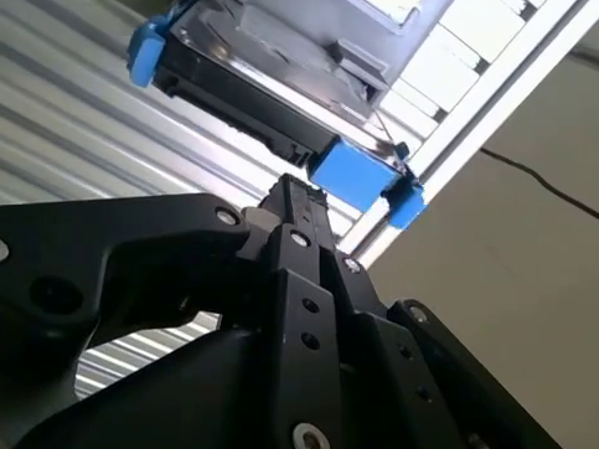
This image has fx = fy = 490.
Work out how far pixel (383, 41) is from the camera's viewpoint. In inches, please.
About 11.9 in from the camera.
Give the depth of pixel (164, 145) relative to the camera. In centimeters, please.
It's about 33.9 cm away.
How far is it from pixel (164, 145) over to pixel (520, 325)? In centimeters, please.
About 151.9 cm, straight-line.
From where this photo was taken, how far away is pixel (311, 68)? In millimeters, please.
About 207 mm from the camera.
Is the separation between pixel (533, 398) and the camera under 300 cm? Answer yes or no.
Yes.
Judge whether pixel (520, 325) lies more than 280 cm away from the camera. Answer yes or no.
No.
